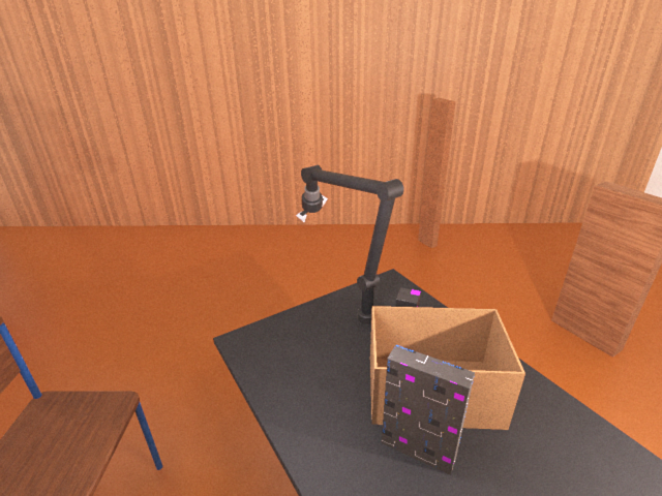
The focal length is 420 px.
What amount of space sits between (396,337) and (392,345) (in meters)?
0.04

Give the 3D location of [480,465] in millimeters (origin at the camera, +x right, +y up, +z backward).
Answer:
(386, -563, -1084)

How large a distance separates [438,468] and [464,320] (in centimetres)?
43.6

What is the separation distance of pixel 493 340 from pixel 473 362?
0.467 feet

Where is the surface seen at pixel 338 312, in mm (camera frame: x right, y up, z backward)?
(30, -251, -1630)

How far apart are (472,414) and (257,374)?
664 millimetres

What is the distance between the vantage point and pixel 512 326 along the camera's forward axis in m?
2.64

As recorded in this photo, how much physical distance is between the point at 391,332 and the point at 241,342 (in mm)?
537

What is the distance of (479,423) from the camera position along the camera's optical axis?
45.93 inches

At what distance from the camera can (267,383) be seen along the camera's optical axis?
1.33 m

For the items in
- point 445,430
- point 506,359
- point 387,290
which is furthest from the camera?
point 387,290

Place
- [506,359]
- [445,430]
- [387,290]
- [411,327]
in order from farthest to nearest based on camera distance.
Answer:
1. [387,290]
2. [411,327]
3. [506,359]
4. [445,430]

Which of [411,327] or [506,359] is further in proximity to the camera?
[411,327]

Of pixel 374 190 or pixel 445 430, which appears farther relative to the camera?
pixel 374 190

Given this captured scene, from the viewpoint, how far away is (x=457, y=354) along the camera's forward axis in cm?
138.2

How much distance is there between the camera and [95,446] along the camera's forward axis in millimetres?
1451

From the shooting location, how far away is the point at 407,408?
1030mm

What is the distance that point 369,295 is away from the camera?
1.52 m

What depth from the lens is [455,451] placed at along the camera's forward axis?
1013mm

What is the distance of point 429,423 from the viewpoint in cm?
101.3

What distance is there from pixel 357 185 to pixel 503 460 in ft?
2.86

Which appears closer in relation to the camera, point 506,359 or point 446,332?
point 506,359

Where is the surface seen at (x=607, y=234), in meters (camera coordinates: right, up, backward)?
(1.468, 0.074, -2.226)
